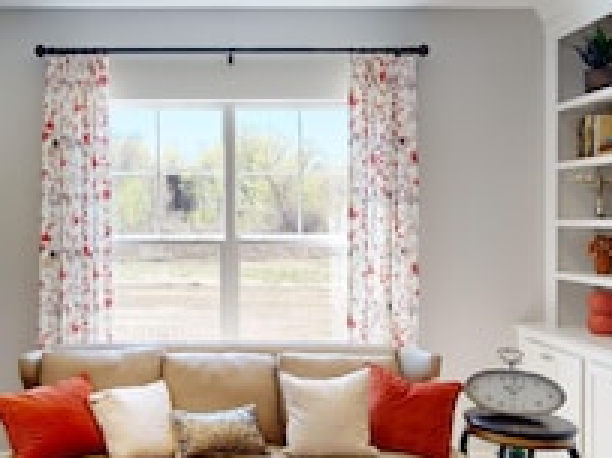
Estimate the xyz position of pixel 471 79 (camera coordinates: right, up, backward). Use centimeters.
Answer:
(95, 88, -498)

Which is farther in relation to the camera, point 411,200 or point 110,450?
point 411,200

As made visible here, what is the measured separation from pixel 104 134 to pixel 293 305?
1.57 meters

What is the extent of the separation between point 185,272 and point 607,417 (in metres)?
2.43

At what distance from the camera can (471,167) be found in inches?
195

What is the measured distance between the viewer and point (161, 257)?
4698 millimetres

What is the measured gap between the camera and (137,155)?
185 inches

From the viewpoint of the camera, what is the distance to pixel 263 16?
15.7 ft

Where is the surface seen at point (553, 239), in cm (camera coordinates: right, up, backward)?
(143, -9, -491)

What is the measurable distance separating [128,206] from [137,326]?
2.47 ft

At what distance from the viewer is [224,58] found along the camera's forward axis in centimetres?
472

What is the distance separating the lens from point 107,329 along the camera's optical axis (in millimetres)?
4485

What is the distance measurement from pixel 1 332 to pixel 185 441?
69.8 inches

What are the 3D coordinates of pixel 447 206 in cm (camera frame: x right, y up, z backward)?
(82, 12, -491)

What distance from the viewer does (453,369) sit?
15.9ft

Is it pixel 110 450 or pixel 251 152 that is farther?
pixel 251 152

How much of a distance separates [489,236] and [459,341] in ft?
2.21

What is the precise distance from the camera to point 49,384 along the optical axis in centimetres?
352

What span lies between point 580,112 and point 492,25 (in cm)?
74

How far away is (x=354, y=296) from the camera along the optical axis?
4.71 m

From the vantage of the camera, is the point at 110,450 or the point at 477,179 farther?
the point at 477,179
